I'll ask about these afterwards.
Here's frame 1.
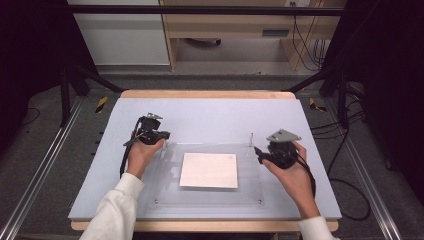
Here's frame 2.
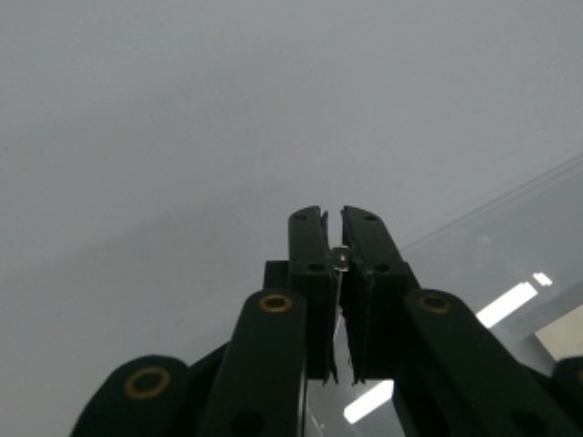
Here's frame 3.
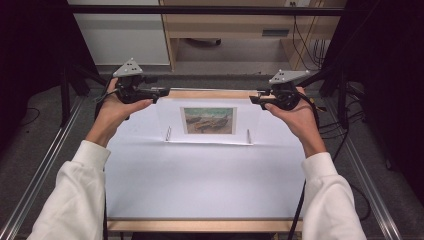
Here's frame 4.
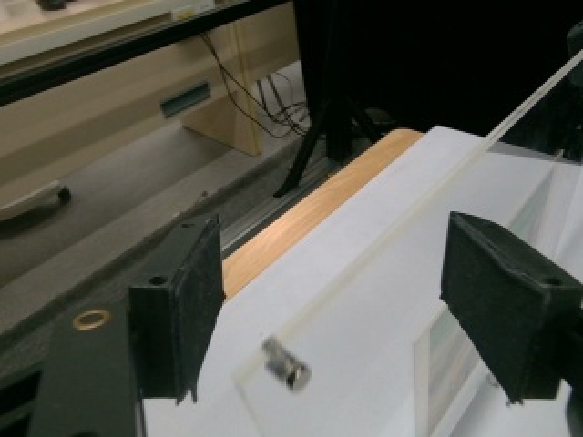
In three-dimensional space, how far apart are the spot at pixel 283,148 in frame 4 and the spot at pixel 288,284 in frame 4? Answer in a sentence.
Between the spot at pixel 283,148 in frame 4 and the spot at pixel 288,284 in frame 4, the distance is 143.7 centimeters.
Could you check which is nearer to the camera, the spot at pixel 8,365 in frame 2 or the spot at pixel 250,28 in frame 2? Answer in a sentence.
From the camera's viewpoint, the closer of the spot at pixel 8,365 in frame 2 and the spot at pixel 250,28 in frame 2 is the spot at pixel 8,365 in frame 2.
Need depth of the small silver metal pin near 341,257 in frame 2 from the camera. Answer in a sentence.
Looking through the camera, the small silver metal pin near 341,257 in frame 2 is about 9.6 centimeters away.
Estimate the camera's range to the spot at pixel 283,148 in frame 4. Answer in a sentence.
The spot at pixel 283,148 in frame 4 sits 180.7 centimeters from the camera.
